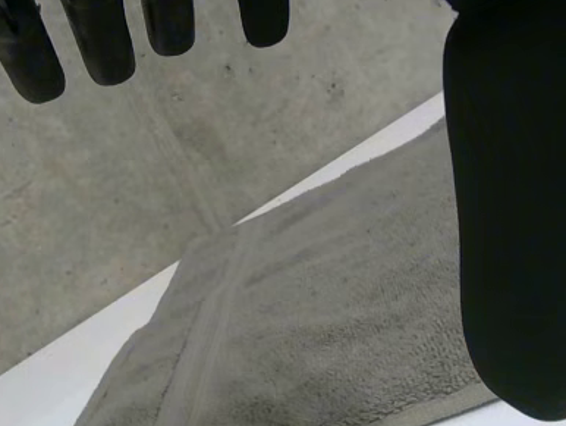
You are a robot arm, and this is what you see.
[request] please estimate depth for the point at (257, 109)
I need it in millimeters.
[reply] Roughly 653 millimeters from the viewpoint.
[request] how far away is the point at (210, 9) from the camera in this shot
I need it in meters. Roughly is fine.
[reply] Its depth is about 0.62 meters.
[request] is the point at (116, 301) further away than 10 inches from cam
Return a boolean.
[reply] True
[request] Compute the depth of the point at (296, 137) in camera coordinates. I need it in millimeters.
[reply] 677 millimeters, roughly.
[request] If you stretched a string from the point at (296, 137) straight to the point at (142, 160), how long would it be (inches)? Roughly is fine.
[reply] approx 7 inches
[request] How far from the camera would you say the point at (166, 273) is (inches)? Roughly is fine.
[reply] Roughly 23 inches from the viewpoint.
